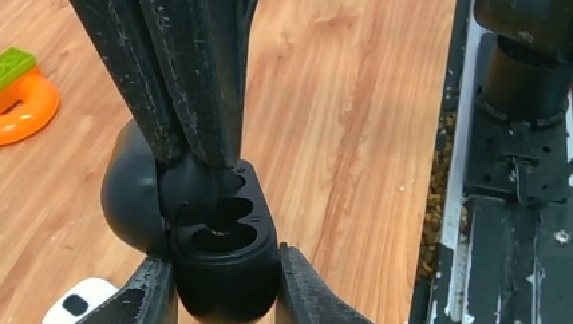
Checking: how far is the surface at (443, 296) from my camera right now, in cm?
approx. 37.7 centimeters
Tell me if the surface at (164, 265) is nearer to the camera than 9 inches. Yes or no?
yes
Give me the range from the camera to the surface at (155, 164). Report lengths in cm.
approx. 12.1 centimeters
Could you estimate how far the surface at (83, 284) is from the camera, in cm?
approx. 36.4 centimeters
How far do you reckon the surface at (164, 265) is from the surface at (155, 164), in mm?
approx. 21 millimeters
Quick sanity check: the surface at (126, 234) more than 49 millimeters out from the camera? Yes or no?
yes
